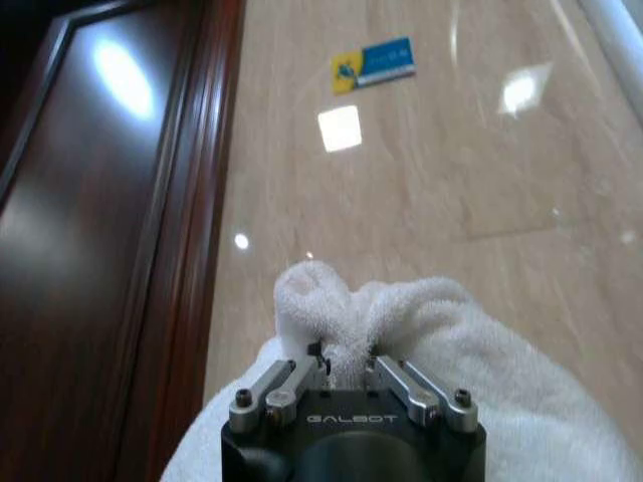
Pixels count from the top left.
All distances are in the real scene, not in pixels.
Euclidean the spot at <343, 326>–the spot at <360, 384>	2.7 cm
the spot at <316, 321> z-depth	20.6 cm
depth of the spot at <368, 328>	20.0 cm
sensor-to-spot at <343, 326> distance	20.2 cm
